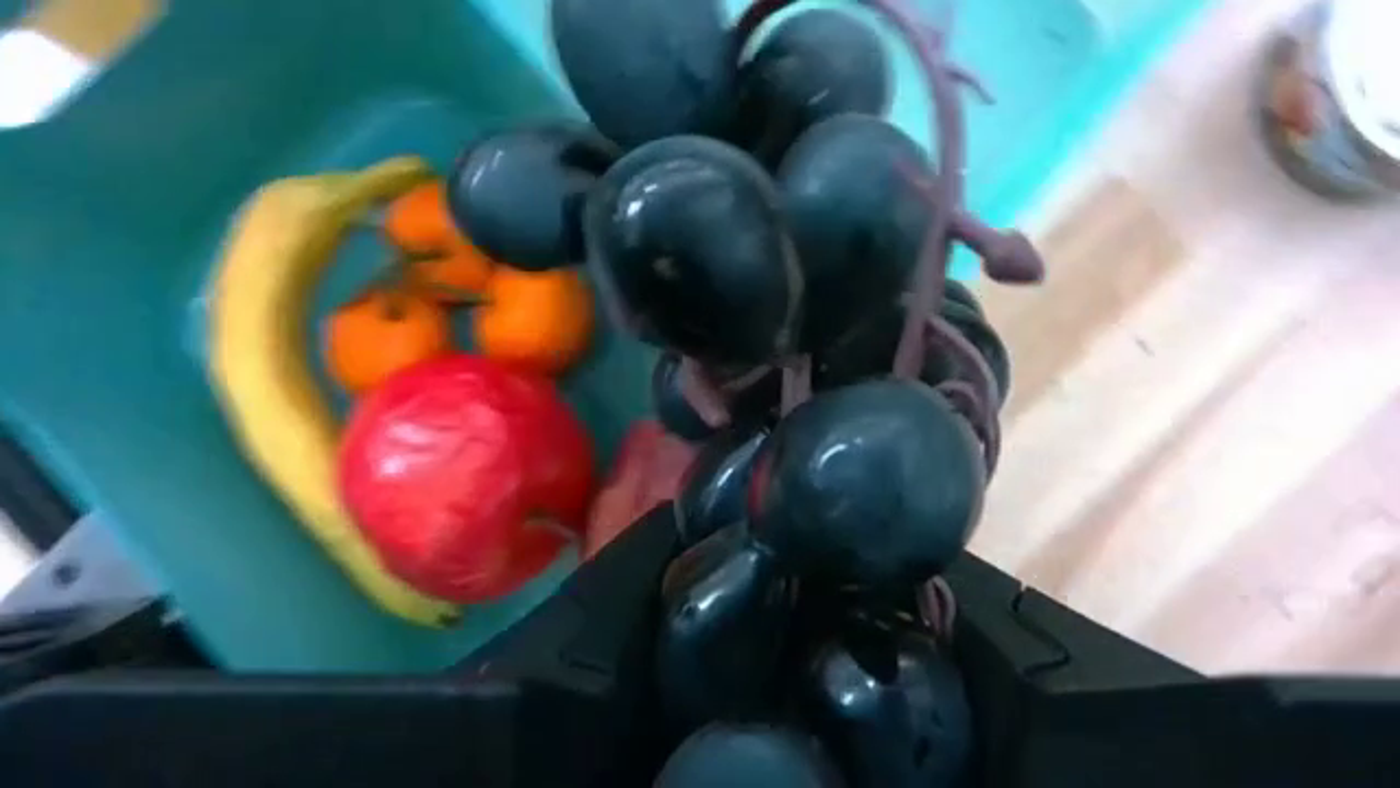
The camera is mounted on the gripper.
Give me the range from the camera to the can. roughly 23.9 centimeters
For my lab report, what is the width of the red food at (464, 445)? roughly 7.0 centimeters
For the pale teal bin and the red food at (464, 445), which is farther from the camera? the pale teal bin
